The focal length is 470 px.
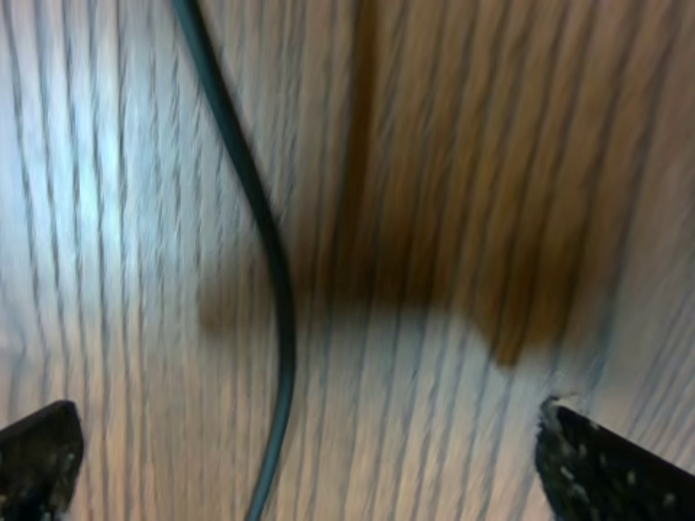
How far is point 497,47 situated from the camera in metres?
0.087

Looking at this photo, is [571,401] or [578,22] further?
[571,401]

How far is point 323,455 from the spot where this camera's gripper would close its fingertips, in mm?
37

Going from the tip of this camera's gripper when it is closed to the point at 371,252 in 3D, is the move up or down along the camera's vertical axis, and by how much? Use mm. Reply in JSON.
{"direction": "up", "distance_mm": 36}

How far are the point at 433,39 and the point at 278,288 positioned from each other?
0.061 metres

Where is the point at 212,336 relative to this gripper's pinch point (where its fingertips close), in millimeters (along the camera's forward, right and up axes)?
(20, -26, 15)

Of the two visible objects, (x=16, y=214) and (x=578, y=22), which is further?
(x=16, y=214)

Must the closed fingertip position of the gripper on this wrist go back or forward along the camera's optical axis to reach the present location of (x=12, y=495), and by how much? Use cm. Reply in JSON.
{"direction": "back", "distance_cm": 2.3}

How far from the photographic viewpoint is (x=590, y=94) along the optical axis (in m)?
0.089

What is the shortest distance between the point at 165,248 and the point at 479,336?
0.247 feet

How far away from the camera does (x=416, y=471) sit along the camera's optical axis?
12.6 centimetres

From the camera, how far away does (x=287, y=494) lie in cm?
13.3

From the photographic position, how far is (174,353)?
11.8 centimetres

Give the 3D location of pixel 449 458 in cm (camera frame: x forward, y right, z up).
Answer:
(12.3, 2.6, -5.1)

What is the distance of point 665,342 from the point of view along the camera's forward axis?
0.350 feet

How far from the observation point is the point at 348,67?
0.090 metres

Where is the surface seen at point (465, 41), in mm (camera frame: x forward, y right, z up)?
(87, 21, 40)

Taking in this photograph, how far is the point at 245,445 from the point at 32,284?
7.0cm

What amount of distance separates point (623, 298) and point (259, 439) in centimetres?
9.4

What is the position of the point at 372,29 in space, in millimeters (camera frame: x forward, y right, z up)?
(87, 5, 43)

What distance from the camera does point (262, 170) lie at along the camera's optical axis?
0.323 ft

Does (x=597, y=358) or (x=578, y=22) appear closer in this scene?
(x=578, y=22)

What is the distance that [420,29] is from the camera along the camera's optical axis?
0.285 feet

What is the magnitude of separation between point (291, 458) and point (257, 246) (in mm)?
62

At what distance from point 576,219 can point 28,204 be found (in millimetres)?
122
